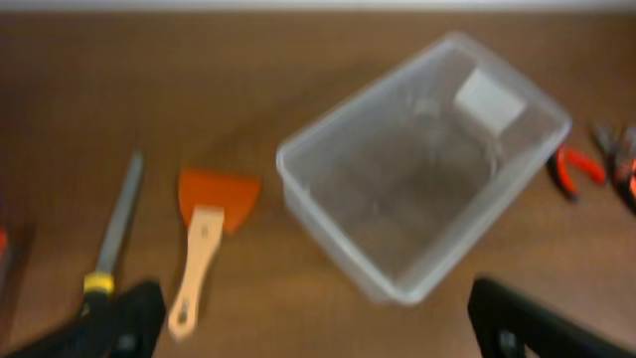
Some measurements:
From the camera, how far is the point at (230,272)? Report lengths in cm. Answer: Around 35.2 cm.
What's the camera's distance to the point at (49,235)? Report lengths in cm. Answer: Roughly 34.8 cm from the viewpoint.
Estimate, in the real 3D scene, the distance from the point at (606,342) to the point at (279,208). Report lengths in cm. Answer: My estimate is 35.0 cm.
What's farther from the viewpoint: the point at (356,77) or the point at (261,281)? Answer: That's the point at (356,77).
How far into the scene is the point at (279,208), counting from the camera? Report lengths in cm. Answer: Its depth is about 39.4 cm.
